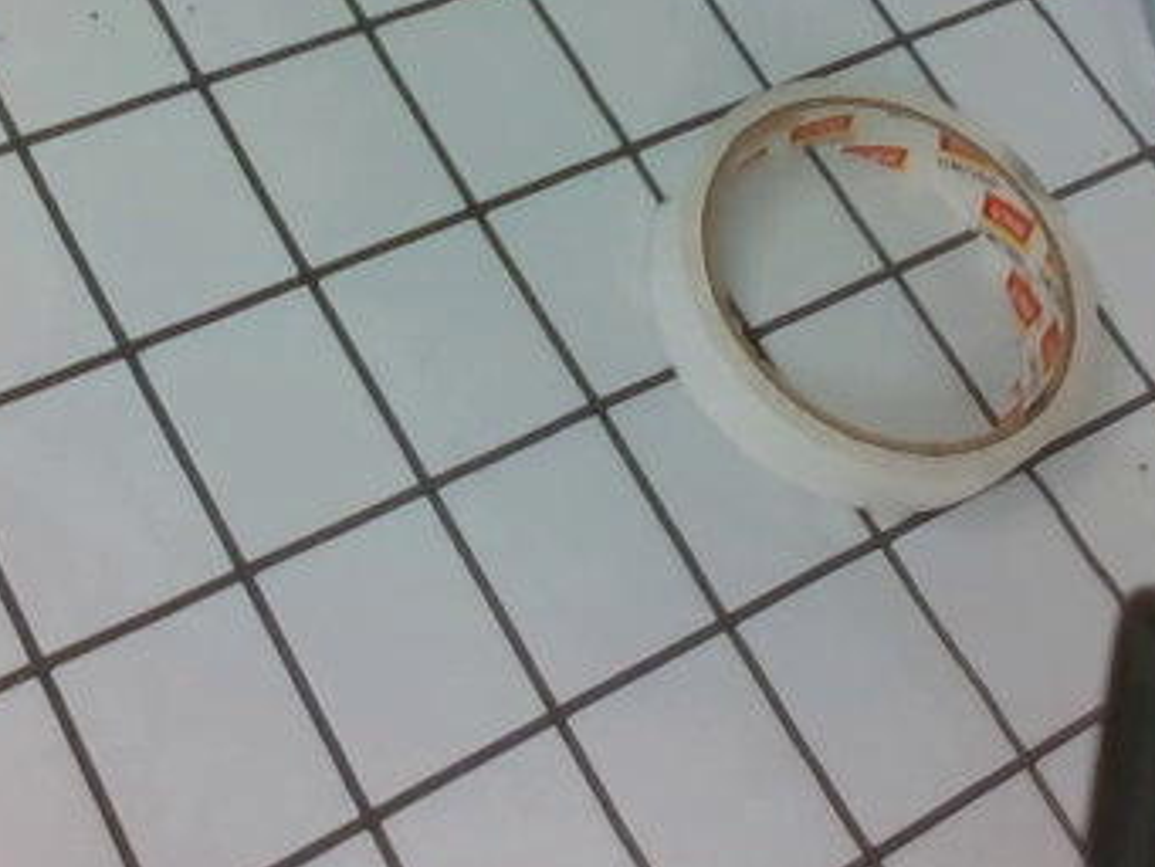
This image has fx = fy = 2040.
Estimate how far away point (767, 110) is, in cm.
44.5
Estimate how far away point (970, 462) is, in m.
0.410
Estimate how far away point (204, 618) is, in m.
0.372
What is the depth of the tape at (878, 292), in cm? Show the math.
True size ≈ 9.4 cm
Edges: (726, 116), (1011, 473)
Size in the image = √((1011 - 726)² + (473 - 116)²) = 457 px
Distance = focal length · true size / size in the image = 2040 · 9.4 / 457 = 42.0 cm
